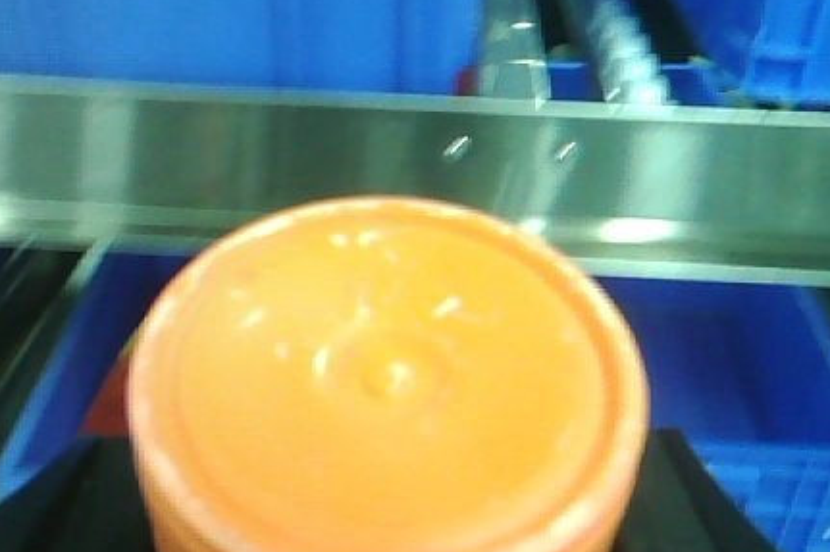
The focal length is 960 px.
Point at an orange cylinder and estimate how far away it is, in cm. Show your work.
Location: (388, 395)
Endpoints: (137, 462), (638, 462)
Apparent size = 638 - 137 = 501 px
Physical size ≈ 4.3 cm
Distance from the camera = focal length · physical size / apparent size = 960 · 4.3 / 501 = 8.2 cm
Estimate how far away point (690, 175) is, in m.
0.50
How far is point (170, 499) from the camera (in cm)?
8.1
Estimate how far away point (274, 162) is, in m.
0.52
